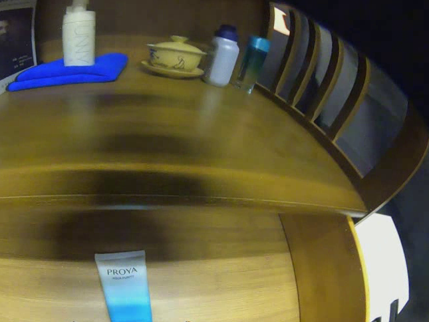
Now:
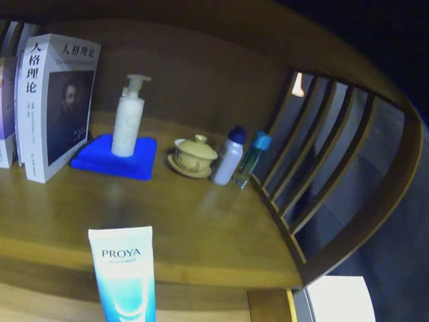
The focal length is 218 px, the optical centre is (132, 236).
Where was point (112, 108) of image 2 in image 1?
[59, 30]
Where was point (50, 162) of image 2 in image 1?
out of view
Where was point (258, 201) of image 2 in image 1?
[274, 107]
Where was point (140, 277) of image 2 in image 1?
moved
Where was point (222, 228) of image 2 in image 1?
[237, 126]
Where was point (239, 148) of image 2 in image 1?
[233, 44]
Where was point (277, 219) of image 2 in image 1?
[307, 124]
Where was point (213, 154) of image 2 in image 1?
[201, 51]
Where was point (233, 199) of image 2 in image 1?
[240, 102]
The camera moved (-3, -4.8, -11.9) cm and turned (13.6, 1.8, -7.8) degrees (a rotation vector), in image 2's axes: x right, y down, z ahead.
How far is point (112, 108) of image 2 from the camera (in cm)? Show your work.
In image 1: (59, 30)
Lens distortion: too large to triangulate
Estimated depth ≈ 37.3 cm
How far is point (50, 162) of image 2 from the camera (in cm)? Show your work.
In image 1: out of view, so can't triangulate
Estimated depth ≈ 29.3 cm
